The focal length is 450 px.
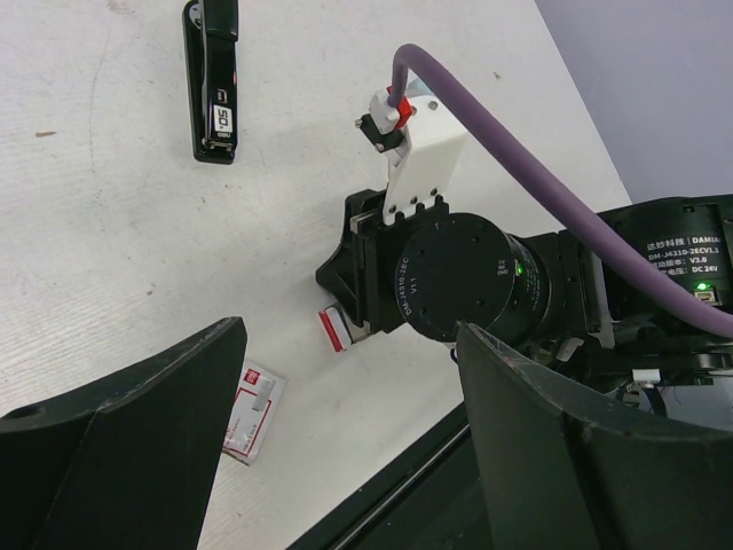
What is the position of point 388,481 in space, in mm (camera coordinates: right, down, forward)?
(21, 174, 387)

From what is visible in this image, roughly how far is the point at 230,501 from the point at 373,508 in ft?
0.40

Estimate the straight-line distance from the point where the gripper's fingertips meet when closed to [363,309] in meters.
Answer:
0.17

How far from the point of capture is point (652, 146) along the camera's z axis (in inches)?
27.31

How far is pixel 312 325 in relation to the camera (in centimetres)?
38.3

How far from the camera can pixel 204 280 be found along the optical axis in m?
0.34

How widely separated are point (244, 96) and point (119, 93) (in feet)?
0.33

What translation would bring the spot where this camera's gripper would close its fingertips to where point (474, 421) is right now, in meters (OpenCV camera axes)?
(0.036, 0.022, -0.024)

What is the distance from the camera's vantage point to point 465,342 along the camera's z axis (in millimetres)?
138

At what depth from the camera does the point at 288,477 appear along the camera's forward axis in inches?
13.51

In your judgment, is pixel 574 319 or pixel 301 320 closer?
pixel 574 319

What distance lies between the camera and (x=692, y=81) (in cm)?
62.6

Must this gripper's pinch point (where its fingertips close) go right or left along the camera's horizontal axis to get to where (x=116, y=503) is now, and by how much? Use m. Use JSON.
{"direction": "left", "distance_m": 0.037}

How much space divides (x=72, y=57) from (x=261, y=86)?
14.7 centimetres

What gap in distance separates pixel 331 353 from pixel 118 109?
0.26m

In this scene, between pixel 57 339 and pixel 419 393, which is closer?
pixel 57 339

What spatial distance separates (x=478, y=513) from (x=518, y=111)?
496 millimetres

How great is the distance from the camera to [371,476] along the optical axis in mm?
378

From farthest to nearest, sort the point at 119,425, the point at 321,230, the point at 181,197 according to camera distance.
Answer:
1. the point at 321,230
2. the point at 181,197
3. the point at 119,425

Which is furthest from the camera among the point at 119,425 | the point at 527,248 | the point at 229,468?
the point at 229,468

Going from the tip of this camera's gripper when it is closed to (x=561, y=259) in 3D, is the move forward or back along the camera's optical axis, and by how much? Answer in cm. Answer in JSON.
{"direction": "forward", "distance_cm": 5.7}

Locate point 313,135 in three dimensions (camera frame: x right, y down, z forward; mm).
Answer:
(-48, -137, 428)

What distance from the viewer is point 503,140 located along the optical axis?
0.13m

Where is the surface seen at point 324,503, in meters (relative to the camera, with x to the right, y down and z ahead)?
(-0.031, 0.176, 0.353)

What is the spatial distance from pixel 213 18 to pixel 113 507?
0.36 metres

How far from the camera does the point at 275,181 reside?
1.300ft

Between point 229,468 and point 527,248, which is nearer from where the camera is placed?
point 527,248
